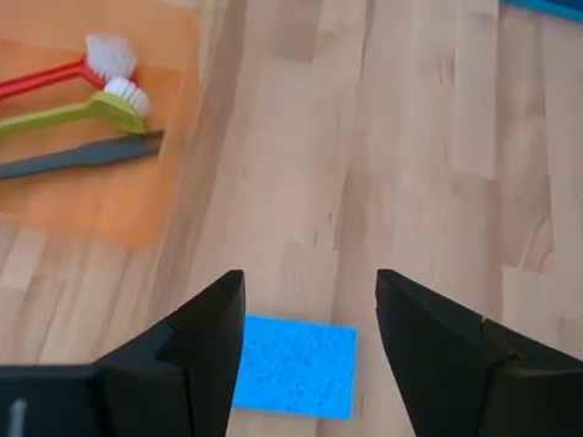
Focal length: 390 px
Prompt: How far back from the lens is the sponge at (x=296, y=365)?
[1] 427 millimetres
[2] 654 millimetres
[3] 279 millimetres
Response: 3

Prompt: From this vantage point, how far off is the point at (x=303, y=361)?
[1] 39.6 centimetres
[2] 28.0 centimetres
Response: 2

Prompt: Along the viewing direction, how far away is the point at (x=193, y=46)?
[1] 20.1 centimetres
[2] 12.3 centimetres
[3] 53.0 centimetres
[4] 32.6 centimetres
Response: 4

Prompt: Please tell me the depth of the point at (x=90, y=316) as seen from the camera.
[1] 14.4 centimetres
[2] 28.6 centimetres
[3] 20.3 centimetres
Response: 2

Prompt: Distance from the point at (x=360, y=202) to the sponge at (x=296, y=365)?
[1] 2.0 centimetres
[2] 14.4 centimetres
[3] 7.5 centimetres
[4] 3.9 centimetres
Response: 2

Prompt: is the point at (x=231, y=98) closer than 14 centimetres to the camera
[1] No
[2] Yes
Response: 1

